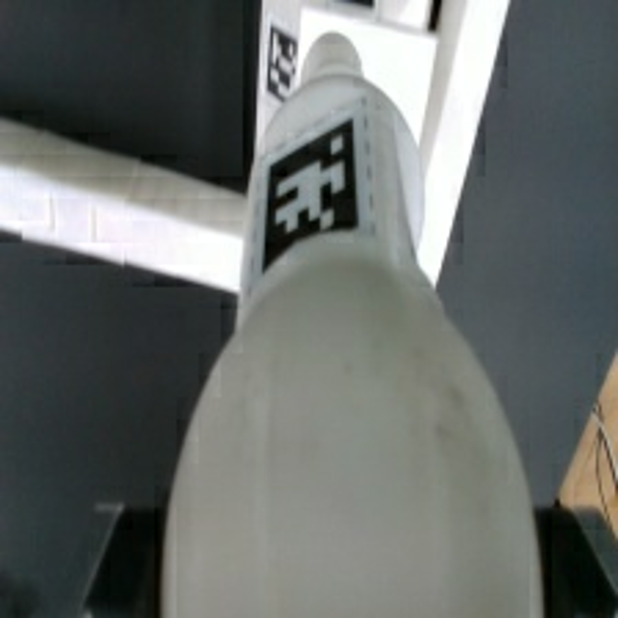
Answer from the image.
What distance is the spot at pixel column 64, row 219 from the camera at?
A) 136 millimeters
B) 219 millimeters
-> B)
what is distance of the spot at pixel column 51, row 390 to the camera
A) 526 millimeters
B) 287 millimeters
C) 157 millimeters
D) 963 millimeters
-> B)
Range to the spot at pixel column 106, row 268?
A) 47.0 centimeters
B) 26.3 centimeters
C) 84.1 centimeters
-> B)
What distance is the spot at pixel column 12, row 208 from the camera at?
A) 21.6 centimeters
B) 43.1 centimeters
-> A)
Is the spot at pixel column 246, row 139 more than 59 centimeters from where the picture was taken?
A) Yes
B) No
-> B)
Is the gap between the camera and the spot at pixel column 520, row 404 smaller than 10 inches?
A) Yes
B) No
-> B)
